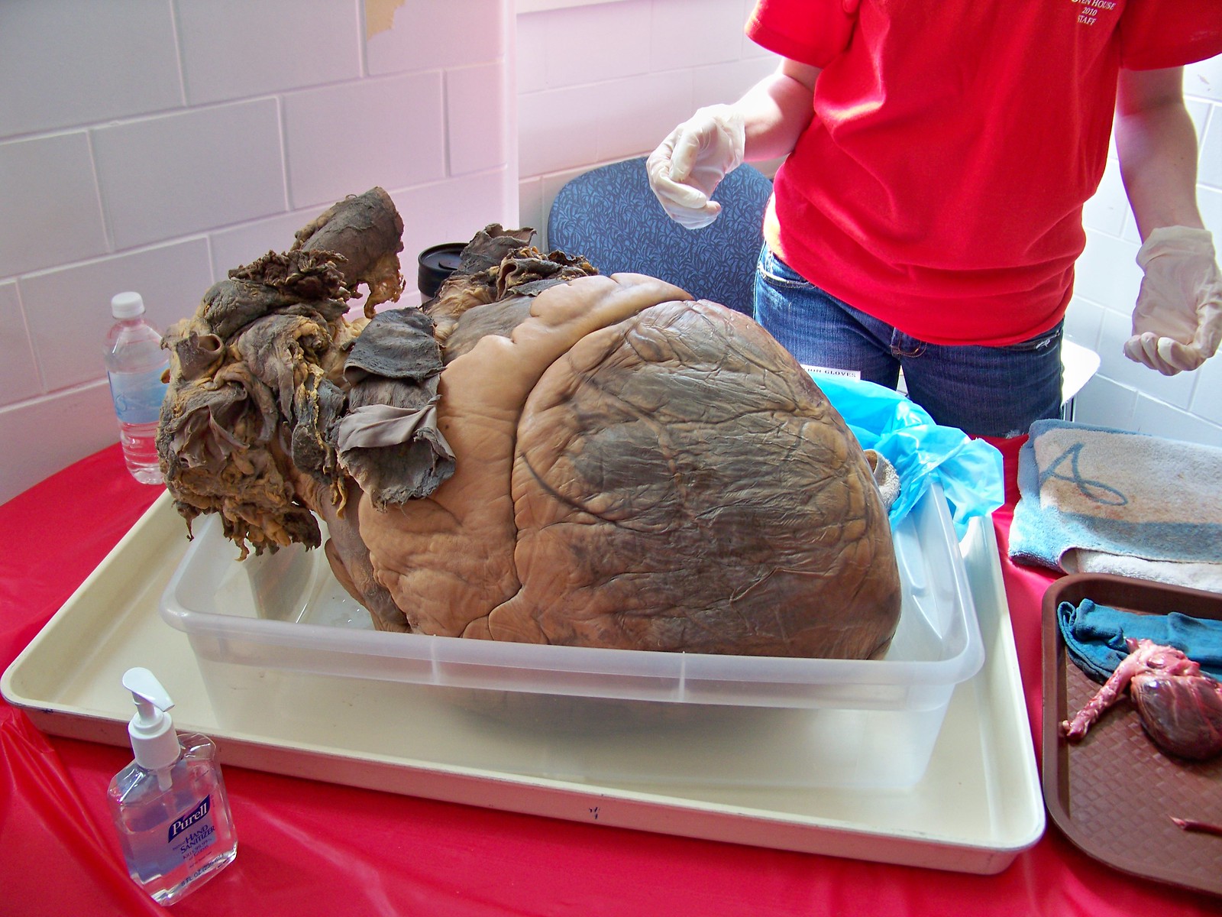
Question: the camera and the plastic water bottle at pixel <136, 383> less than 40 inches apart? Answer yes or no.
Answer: no

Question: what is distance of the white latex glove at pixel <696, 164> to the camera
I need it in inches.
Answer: 53 inches

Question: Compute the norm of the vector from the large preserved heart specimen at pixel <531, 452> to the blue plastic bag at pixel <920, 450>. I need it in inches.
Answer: 18 inches

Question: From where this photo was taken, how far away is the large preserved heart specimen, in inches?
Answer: 36 inches

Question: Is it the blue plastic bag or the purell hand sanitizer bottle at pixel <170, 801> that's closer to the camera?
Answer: the purell hand sanitizer bottle

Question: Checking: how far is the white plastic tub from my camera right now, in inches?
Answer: 36 inches

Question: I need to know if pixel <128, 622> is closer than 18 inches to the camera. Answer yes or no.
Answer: no

